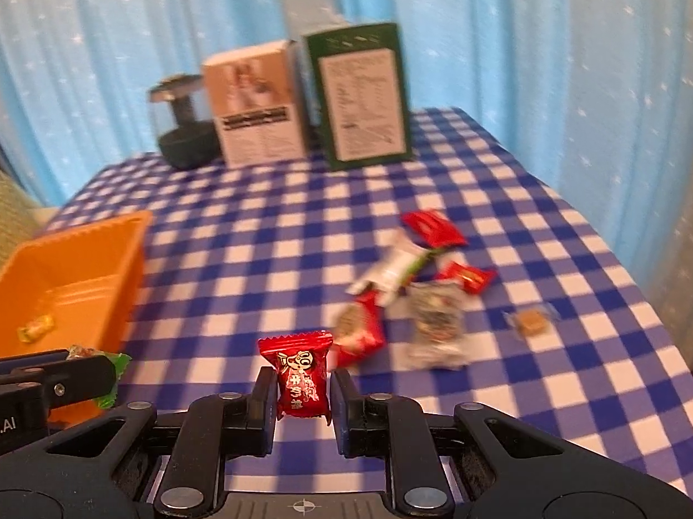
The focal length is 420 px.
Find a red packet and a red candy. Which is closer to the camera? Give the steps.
Red packet: at (296, 356), depth ≈ 14.9 cm
Red candy: at (475, 279), depth ≈ 34.3 cm
Comparison: 14.9 < 34.3
Closer to the camera: red packet
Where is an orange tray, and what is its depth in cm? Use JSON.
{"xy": [80, 276], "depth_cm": 48.5}
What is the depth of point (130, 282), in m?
0.414
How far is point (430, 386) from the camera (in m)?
0.290
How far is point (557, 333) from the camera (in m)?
0.295
